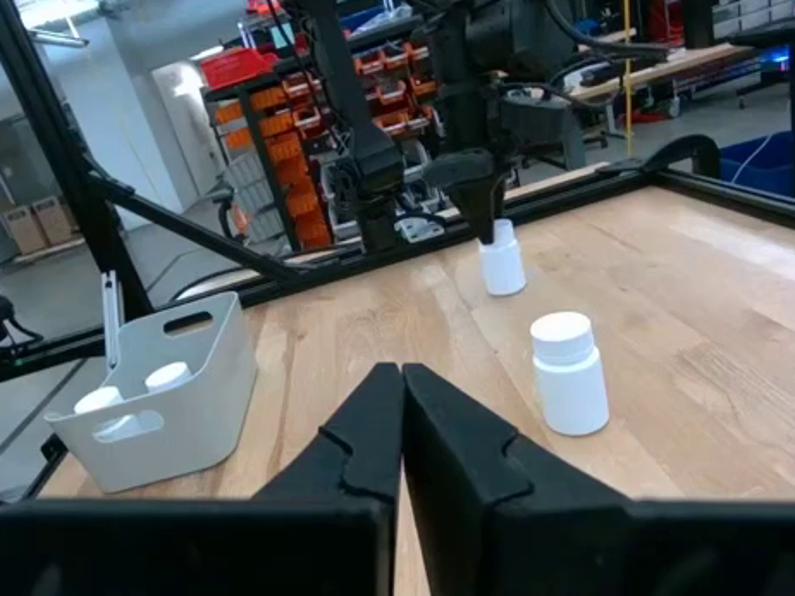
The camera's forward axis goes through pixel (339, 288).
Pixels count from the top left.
Roughly where is the bottle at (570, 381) relative to the camera, in cm? Use x forward, y right, z up for the axes and give x, y, z. Answer: (34.4, 14.2, -5.8)
